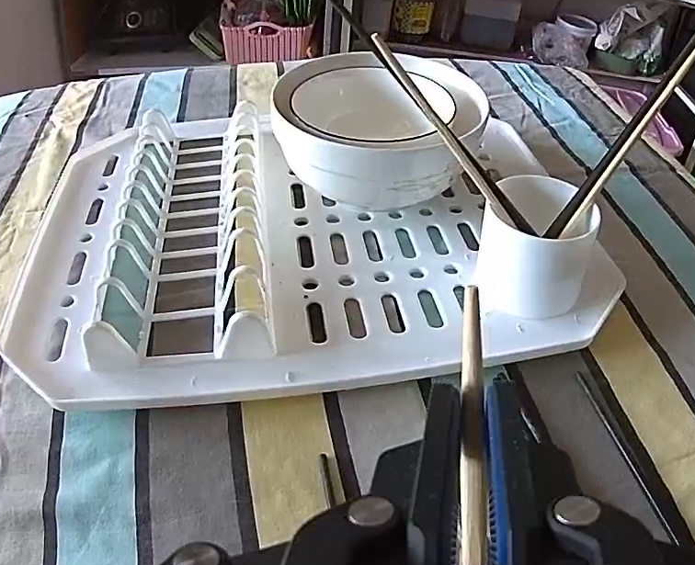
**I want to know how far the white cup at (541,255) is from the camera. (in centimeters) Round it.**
29 centimeters

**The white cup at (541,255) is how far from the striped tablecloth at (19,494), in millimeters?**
309 millimeters

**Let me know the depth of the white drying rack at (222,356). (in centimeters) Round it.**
30 centimeters

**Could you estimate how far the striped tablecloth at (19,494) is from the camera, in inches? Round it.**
10 inches

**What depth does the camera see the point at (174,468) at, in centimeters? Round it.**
26 centimeters

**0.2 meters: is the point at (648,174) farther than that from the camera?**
yes

